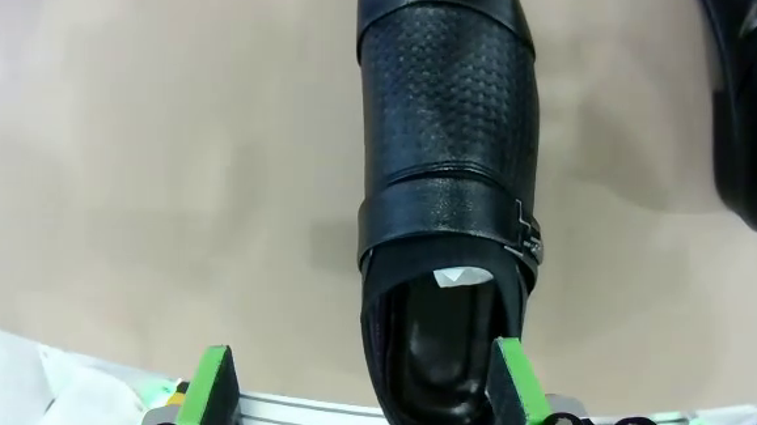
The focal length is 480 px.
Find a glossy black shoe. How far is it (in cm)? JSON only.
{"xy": [451, 246], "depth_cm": 16.9}
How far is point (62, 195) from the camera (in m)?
0.306
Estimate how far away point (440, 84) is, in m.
0.186
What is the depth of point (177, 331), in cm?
32.0
